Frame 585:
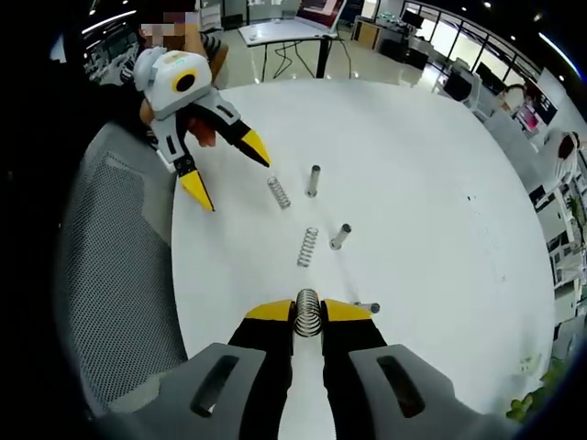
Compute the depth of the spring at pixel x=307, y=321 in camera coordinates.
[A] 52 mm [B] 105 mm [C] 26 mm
B

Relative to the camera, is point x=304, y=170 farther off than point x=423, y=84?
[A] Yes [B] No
B

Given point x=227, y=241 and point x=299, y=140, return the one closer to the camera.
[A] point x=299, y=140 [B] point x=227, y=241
B

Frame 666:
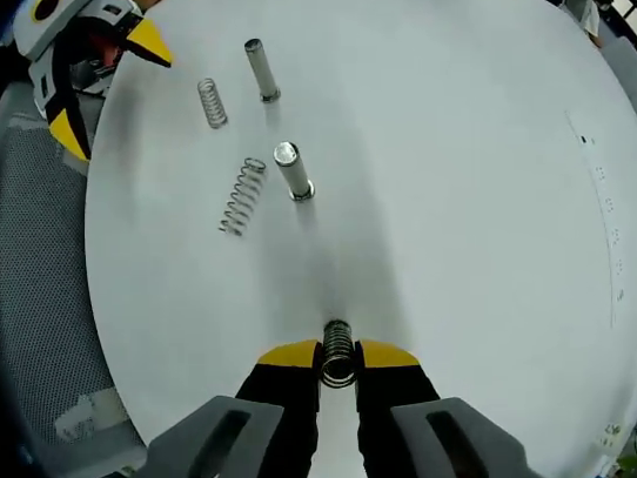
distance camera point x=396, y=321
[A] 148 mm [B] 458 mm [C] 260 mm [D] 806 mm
A

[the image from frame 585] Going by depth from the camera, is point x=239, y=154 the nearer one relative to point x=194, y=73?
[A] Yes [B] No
B

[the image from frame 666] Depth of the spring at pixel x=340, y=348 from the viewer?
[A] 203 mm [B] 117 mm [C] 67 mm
B

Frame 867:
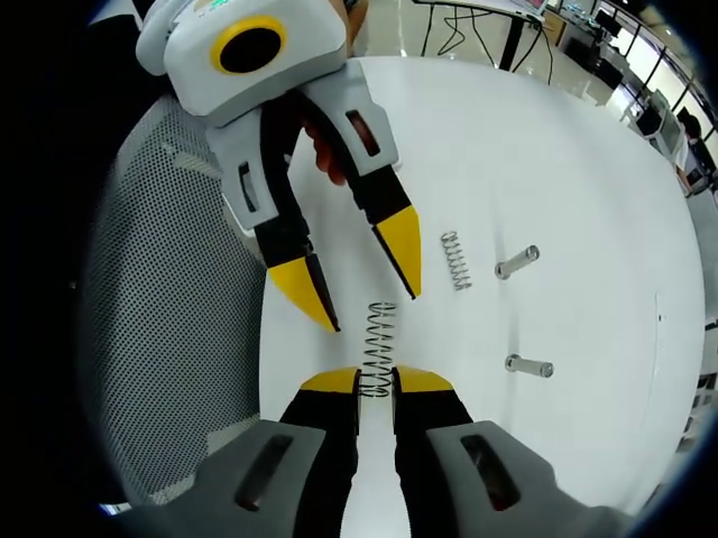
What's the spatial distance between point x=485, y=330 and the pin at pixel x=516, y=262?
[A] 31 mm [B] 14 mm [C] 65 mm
C

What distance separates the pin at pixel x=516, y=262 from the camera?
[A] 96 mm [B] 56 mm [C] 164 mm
C

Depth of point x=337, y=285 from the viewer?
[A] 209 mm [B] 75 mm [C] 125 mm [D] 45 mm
A

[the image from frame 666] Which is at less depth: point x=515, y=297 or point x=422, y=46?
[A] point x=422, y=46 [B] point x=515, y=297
B

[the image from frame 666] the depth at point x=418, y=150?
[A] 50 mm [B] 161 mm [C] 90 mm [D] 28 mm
B

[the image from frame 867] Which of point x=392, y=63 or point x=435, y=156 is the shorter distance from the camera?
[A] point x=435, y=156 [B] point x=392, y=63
A

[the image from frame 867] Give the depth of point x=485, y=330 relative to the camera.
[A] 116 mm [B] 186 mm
B

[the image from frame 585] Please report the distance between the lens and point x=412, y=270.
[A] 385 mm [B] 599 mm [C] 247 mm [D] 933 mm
C

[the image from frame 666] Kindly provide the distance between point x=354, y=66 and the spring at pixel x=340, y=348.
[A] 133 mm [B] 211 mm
B

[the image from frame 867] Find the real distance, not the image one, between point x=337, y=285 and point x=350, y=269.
18 mm

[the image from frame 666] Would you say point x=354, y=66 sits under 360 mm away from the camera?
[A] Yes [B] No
A

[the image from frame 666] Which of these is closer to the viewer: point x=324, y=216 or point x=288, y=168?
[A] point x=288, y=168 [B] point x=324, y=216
A

